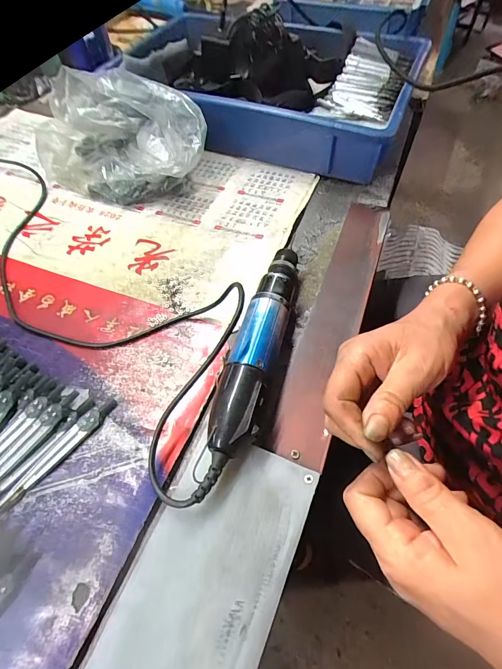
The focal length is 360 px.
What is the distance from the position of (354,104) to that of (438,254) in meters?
0.698

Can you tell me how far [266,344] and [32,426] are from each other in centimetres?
19.9

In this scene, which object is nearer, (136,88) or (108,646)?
(108,646)

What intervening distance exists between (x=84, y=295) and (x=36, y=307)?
5.0 centimetres

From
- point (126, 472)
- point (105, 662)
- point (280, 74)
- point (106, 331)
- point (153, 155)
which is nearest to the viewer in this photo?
point (105, 662)

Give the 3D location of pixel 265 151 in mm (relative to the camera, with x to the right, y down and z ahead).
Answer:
(20, -265, 518)

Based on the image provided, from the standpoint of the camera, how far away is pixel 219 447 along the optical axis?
0.841 feet

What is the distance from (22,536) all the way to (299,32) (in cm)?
75.2

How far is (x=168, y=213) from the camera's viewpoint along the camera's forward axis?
446 millimetres

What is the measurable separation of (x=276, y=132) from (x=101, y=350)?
1.156 feet

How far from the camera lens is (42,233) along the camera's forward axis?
0.435 meters

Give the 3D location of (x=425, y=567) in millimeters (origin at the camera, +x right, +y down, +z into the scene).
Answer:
(88, 118, 181)

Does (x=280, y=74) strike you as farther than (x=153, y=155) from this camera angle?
Yes

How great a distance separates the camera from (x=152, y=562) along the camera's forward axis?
0.240 meters

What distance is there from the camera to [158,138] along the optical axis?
0.425m

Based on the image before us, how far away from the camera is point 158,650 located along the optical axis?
214mm

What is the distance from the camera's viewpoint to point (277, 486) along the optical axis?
0.862 feet

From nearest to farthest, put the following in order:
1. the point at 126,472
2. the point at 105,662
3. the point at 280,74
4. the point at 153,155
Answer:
1. the point at 105,662
2. the point at 126,472
3. the point at 153,155
4. the point at 280,74

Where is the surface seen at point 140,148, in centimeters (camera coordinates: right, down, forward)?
(-13.4, -22.7, 43.6)

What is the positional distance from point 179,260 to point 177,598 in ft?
1.009

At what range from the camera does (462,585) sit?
0.554 feet

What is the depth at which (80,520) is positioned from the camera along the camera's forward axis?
26.1cm

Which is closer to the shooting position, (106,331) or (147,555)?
(147,555)
